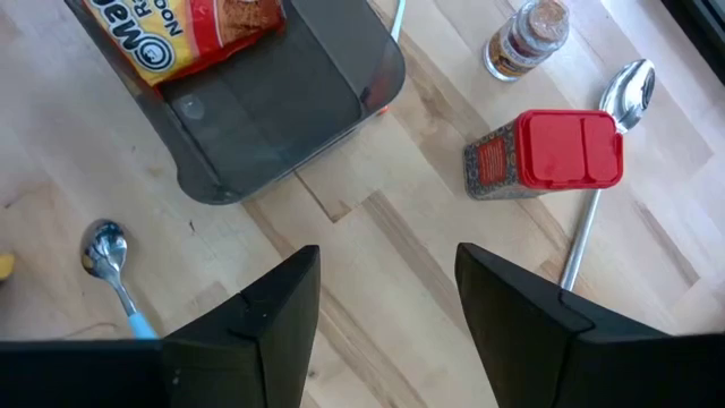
Suppose the red-lidded jar and the ramen packet located at (175, 35) swapped spots. In the image, which side of the ramen packet located at (175, 35) would the red-lidded jar then be on: right or left? Left.
Should the gripper head right in the camera's view if it wants to get sideways closer to the small bottle located at (532, 34)? Yes.
Splitting the image down the middle and listing items per half, on which half's list, left or right, does the red-lidded jar appear? Right.
With the camera looking straight north, which compass direction, west or east, leads from the ramen packet located at (175, 35) toward the small bottle located at (532, 34)? East.
